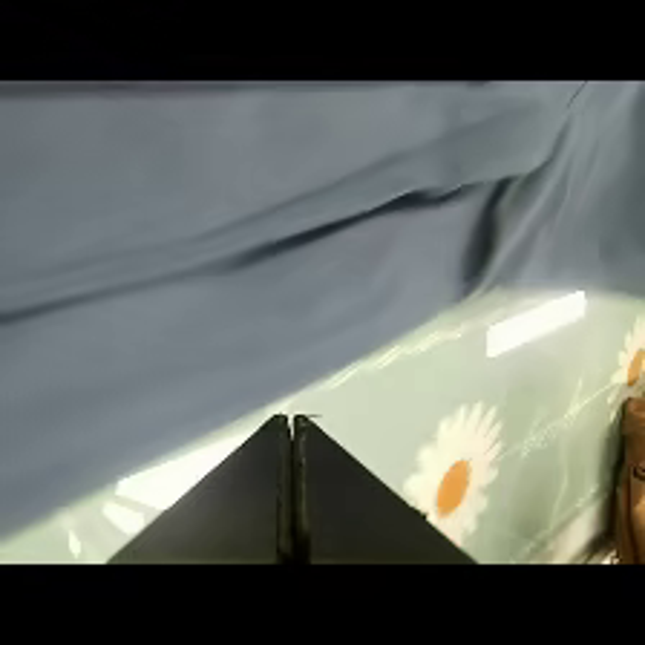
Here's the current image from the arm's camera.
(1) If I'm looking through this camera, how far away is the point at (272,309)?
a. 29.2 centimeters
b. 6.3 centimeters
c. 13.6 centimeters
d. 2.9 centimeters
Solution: a.
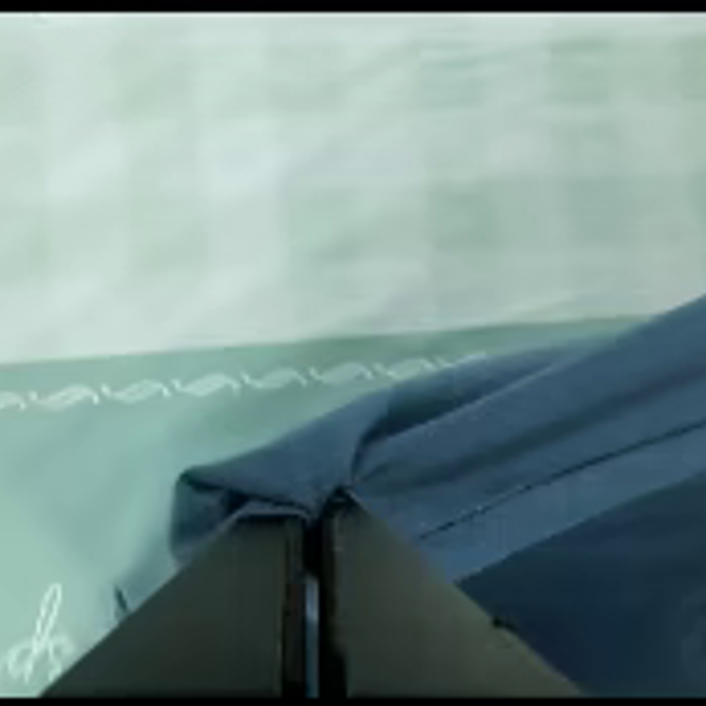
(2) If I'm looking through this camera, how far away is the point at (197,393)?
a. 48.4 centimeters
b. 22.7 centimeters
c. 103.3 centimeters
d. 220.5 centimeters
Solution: a.
